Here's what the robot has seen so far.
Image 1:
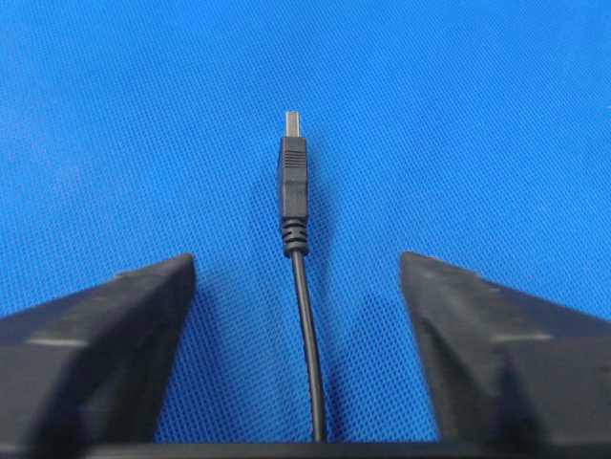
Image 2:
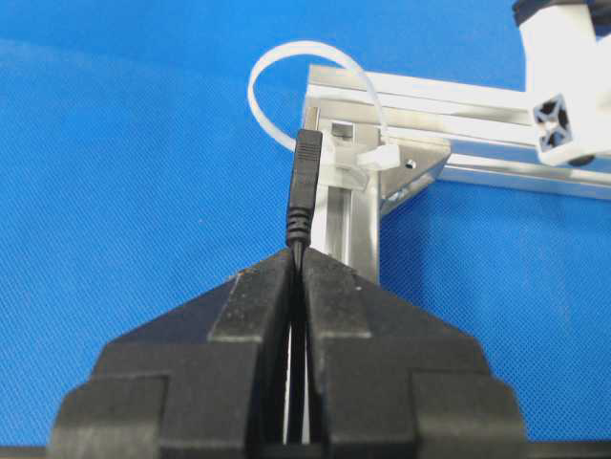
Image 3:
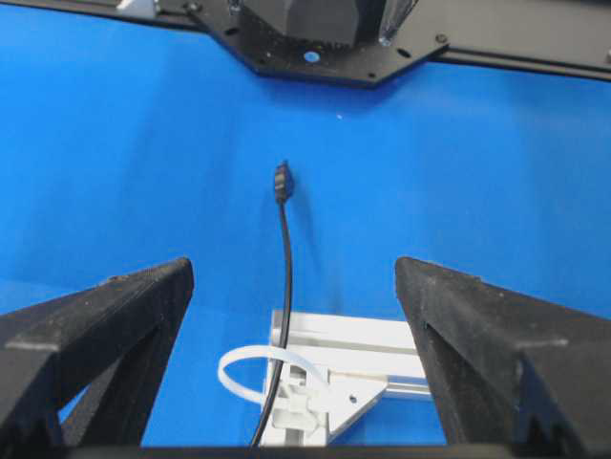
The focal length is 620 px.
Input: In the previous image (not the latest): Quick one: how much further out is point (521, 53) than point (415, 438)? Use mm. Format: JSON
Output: {"result_mm": 233}
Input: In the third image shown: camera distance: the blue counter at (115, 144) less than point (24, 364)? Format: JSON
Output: {"result": false}
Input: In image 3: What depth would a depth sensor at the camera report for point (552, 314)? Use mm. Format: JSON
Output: {"result_mm": 105}
